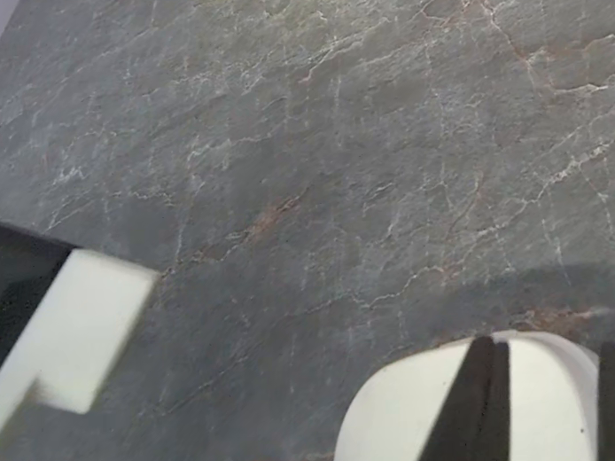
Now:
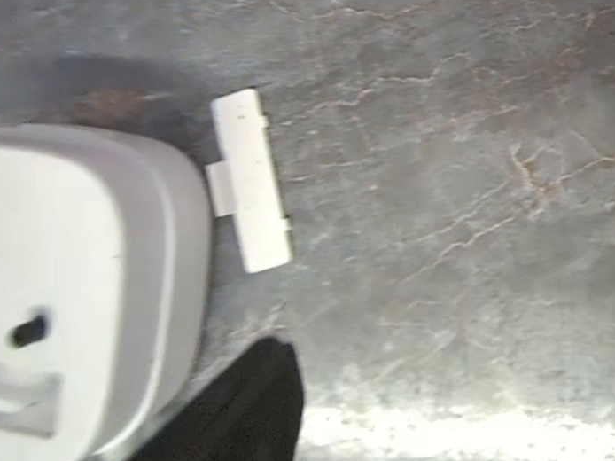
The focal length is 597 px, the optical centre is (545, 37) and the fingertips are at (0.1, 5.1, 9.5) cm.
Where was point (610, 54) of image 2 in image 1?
out of view
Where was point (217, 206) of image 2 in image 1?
out of view
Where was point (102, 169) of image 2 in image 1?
[562, 358]
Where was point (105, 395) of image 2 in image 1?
out of view
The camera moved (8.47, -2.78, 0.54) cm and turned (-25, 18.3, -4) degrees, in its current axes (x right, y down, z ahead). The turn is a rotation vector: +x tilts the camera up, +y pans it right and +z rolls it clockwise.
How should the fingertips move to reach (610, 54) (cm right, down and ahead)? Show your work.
In image 1: out of view, so can't triangulate
Depth by eye ≈ 19.7 cm
Right of the camera = (x − centre x) × depth ÷ focal length = (610 − 545) × 19.7 ÷ 597 = 2.1 cm
Down from the camera = (y − centre y) × depth ÷ focal length = (54 − 37) × 19.7 ÷ 597 = 0.6 cm
From the fingertips = (right, down, depth) − fingertips = (2.1, 0.6, 19.7) − (0.1, 5.1, 9.5) = (2.0, -4.5, 10.2) cm
Would the fingertips close on that exact spot? no
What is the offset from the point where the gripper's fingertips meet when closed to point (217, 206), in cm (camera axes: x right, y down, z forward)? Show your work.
In image 1: out of view, so can't triangulate
Depth by eye ≈ 20.9 cm
Right of the camera ≈ -11.5 cm
Down from the camera ≈ 5.5 cm
From the fingertips = (right, down, depth) − fingertips = (-11.5, 5.5, 20.9) − (0.1, 5.1, 9.5) = (-11.6, 0.4, 11.4) cm
Would the fingertips close on that exact spot? no
